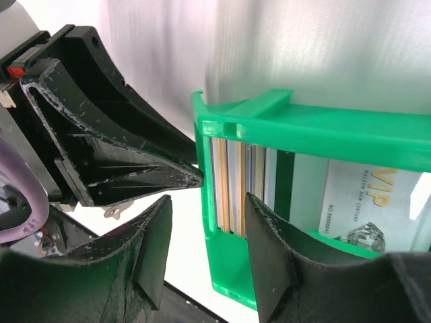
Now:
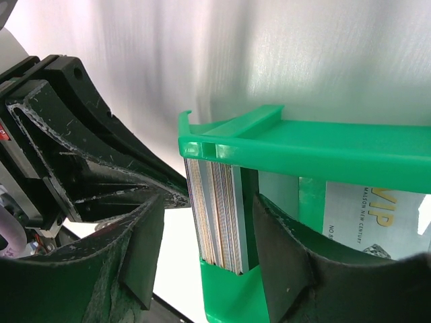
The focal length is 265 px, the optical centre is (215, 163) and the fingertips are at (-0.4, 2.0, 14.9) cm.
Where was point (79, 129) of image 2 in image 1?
[92, 110]
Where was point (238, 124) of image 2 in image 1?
[255, 105]
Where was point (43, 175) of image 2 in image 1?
[56, 159]
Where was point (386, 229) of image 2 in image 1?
[382, 209]
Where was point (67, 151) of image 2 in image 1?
[81, 133]
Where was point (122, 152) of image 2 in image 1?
[134, 133]
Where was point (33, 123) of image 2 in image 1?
[48, 103]
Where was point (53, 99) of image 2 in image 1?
[66, 79]
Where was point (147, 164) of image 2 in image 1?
[158, 144]
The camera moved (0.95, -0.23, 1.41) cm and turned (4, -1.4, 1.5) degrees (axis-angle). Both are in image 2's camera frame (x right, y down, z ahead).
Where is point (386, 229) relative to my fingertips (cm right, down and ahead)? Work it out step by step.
In image 1: (382, 209)
Lens distortion: small
Without the rotation = (382, 209) rotated by (-4, 1.4, -1.5) degrees = (395, 225)
Parallax in x = 395 − 386 = 9 px, too small to triangulate
Depth ≈ 15.8 cm
Right of the camera ≈ 10.4 cm
Down from the camera ≈ 4.0 cm
From the fingertips = (right, down, depth) − fingertips = (10.4, 4.0, 15.8) − (-0.4, 2.0, 14.9) = (10.8, 2.0, 0.9) cm
Would closing now pinch that exact spot? no
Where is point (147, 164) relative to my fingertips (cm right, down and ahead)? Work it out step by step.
In image 1: (158, 144)
Lens distortion: small
Without the rotation = (158, 144) rotated by (-4, 1.4, -1.5) degrees = (165, 164)
Parallax in x = 165 − 147 = 18 px
Pixels from centre = 165 − 215 = -50 px
Depth = (focal length × move right − pixels from centre × move ahead) ÷ parallax = (265 × 0.95 − (-50) × 1.41) ÷ 18 = (251.75 − (-70.5)) ÷ 18 = 322.25 ÷ 18 = 17.9 cm
Right of the camera = (x − centre x) × depth ÷ focal length = (147 − 215) × 17.9 ÷ 265 = -4.6 cm
Down from the camera = (y − centre y) × depth ÷ focal length = (164 − 163) × 17.9 ÷ 265 = 0.1 cm
From the fingertips = (right, down, depth) − fingertips = (-4.6, 0.1, 17.9) − (-0.4, 2.0, 14.9) = (-4.2, -1.9, 3.0) cm
Would closing now pinch that exact spot? no
